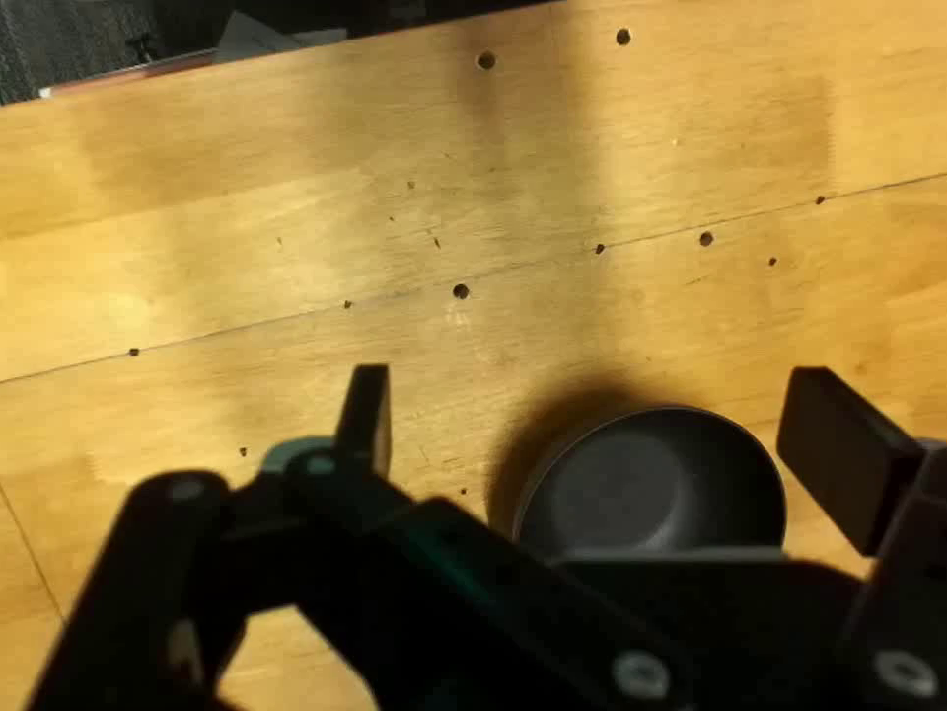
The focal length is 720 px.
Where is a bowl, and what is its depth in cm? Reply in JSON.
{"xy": [727, 485], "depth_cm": 50.6}
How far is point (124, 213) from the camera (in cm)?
44.4
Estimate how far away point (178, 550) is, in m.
0.093
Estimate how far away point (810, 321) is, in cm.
51.2
